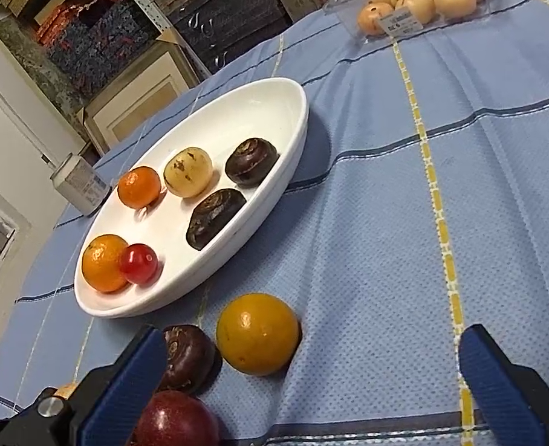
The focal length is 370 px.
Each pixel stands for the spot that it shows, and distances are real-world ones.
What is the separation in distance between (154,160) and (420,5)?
0.33m

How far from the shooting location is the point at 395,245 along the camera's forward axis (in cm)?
17.5

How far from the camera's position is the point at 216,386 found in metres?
0.18

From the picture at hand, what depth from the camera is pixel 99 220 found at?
1.205 ft

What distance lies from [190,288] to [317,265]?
0.08m

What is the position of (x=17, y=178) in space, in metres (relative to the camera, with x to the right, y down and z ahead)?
(-1.099, -0.188, 1.298)

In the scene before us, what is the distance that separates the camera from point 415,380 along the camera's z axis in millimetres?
127

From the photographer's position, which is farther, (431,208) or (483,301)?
(431,208)

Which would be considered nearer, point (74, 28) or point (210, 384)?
point (210, 384)

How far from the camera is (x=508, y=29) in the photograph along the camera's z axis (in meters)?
0.23

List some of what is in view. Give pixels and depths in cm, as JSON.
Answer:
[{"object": "orange fruit", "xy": [257, 335], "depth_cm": 15.2}, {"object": "red plum", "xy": [179, 431], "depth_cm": 14.1}, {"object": "dark fruit", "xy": [188, 356], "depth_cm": 18.5}]

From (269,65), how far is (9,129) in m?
1.41

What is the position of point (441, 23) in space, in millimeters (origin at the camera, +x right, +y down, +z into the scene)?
(157, -195, 295)

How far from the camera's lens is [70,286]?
0.41 m

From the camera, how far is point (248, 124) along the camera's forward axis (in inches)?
13.96

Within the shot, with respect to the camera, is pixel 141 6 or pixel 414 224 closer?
pixel 414 224

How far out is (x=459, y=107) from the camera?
0.688 ft

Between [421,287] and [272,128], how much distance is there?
0.21 m
